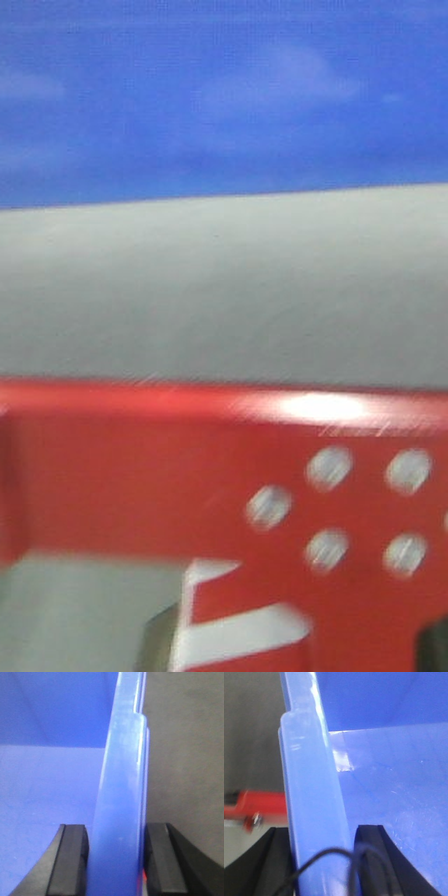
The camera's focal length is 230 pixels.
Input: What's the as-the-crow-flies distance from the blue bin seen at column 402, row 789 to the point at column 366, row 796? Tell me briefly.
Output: I get 5.0cm.
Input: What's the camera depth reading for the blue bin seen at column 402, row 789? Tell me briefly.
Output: Roughly 30.2cm from the viewpoint.
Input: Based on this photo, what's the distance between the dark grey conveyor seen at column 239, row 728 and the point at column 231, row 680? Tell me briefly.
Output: About 15.4cm, straight-line.
